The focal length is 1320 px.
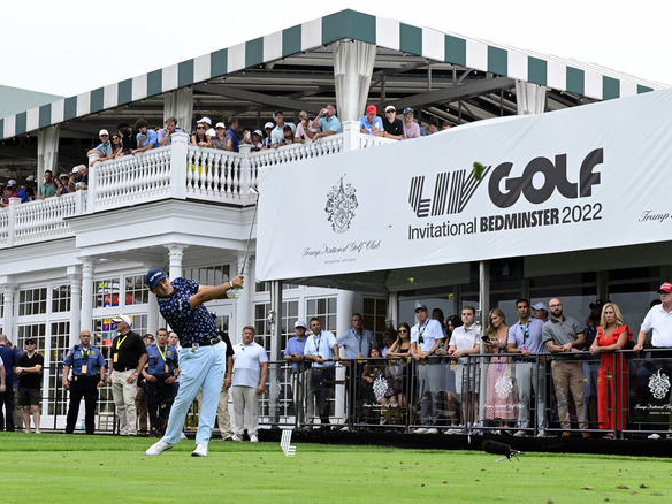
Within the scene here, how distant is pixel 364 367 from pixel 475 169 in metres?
3.00

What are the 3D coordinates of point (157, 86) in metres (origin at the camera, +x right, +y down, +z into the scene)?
(-3.48, -3.22, 25.67)

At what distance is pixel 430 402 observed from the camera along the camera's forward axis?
16297 mm

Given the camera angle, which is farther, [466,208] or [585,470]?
[466,208]

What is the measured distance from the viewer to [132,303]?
2714cm

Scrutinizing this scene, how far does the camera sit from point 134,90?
2639cm

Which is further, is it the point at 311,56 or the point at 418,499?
the point at 311,56

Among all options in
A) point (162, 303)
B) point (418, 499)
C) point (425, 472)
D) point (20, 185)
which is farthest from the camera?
point (20, 185)

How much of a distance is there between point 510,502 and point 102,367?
1585 centimetres

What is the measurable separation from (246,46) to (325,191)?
5753mm

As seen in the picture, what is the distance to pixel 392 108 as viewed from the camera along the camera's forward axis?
21.8m

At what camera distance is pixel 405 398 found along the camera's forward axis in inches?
656

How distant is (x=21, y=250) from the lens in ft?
96.0

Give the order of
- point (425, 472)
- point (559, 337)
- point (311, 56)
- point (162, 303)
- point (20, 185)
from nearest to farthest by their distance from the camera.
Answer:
point (425, 472), point (162, 303), point (559, 337), point (311, 56), point (20, 185)

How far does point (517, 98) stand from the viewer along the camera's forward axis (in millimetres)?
24500

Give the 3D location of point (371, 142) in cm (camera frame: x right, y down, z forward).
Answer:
(57, -179, 2147)

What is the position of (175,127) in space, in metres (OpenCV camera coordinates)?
(-2.91, -2.26, 23.91)

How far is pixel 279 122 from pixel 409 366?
305 inches

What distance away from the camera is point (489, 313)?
54.4 feet

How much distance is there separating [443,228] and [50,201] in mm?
13503

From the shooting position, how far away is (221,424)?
1956 cm

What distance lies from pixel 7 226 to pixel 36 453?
1788 cm

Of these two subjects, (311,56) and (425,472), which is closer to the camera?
(425,472)
